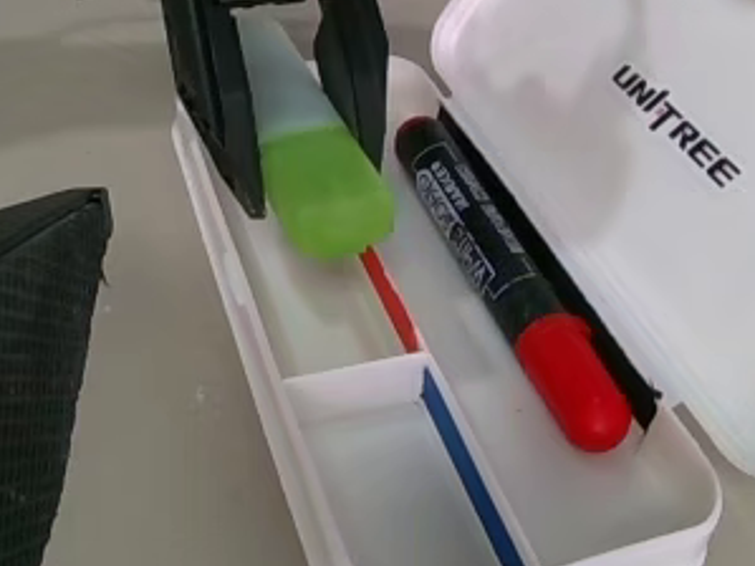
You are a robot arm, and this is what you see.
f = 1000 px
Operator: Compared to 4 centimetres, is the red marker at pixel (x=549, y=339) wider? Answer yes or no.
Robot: No
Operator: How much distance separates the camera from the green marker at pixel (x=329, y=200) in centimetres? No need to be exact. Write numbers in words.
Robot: Twenty-six centimetres
